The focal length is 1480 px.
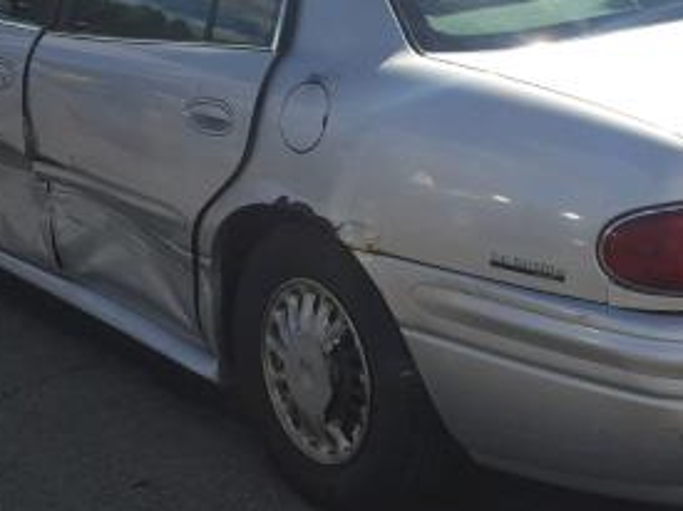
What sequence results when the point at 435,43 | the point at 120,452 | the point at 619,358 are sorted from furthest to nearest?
the point at 120,452 → the point at 435,43 → the point at 619,358

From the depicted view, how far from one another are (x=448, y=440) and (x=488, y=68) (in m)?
0.83

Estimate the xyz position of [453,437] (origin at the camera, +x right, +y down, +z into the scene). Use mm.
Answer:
(243, 394, 3226)

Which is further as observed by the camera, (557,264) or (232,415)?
(232,415)

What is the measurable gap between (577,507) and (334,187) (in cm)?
101

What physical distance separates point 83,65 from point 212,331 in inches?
33.9

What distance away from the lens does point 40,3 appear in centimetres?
435

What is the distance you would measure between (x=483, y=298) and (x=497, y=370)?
0.15m

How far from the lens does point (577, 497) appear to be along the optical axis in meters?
3.60

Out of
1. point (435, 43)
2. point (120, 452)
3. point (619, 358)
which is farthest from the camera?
point (120, 452)

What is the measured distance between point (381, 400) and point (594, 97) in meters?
0.83

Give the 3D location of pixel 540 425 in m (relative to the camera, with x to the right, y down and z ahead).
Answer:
(0.39, 0.33, 2.89)

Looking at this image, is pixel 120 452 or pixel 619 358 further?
pixel 120 452

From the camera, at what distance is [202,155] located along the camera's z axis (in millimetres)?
3583

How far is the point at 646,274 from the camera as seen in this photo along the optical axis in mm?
2662

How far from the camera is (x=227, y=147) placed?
3506 mm

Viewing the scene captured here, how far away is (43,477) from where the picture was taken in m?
3.82

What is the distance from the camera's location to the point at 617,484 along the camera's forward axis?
287cm

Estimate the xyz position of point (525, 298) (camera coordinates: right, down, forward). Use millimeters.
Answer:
(352, 83, 2829)

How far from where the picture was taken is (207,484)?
3747 mm

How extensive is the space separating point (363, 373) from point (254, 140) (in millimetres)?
598

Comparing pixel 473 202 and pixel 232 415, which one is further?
pixel 232 415

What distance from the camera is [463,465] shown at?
136 inches
